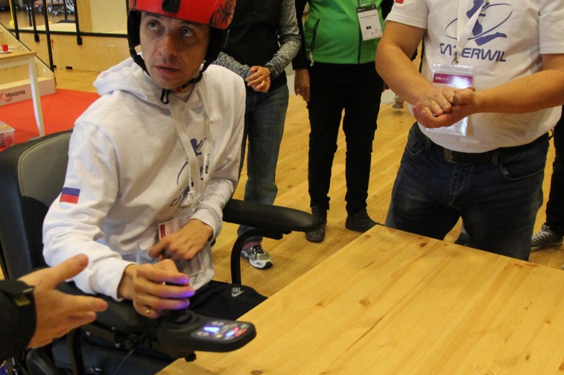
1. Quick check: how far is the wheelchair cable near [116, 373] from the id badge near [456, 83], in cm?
Between the wheelchair cable near [116, 373] and the id badge near [456, 83], the distance is 105cm.
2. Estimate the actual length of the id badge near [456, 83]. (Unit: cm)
The object referred to as the id badge near [456, 83] is roughly 17cm long.
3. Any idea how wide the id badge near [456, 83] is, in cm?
The physical width of the id badge near [456, 83] comes out to 9cm.
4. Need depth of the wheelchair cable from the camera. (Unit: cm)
The photo places the wheelchair cable at a depth of 180cm.
